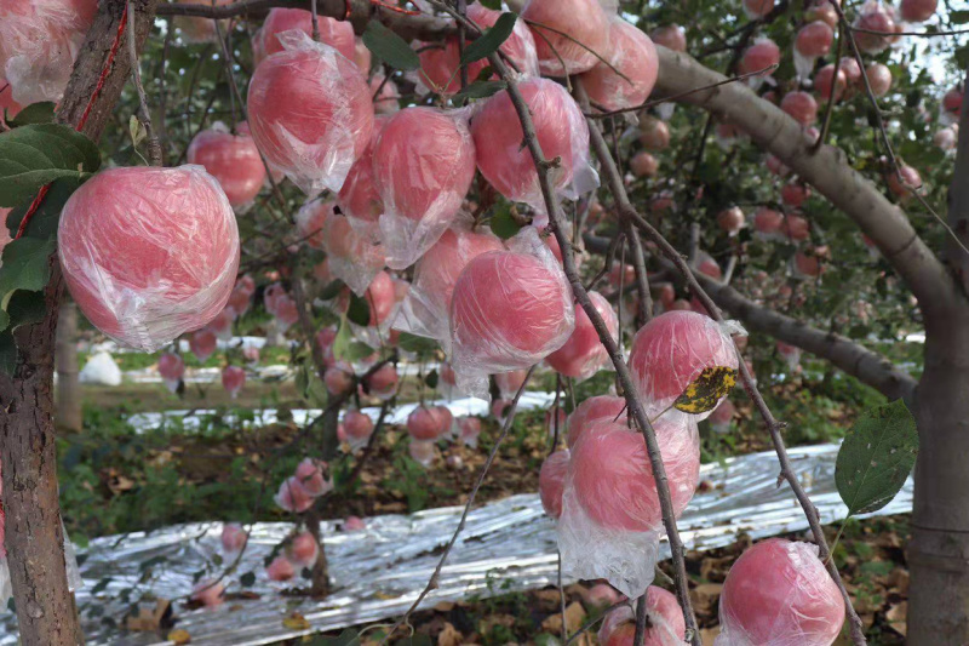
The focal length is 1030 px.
| the green leaf at pixel (876, 457) grip opening | 4.0 centimeters |
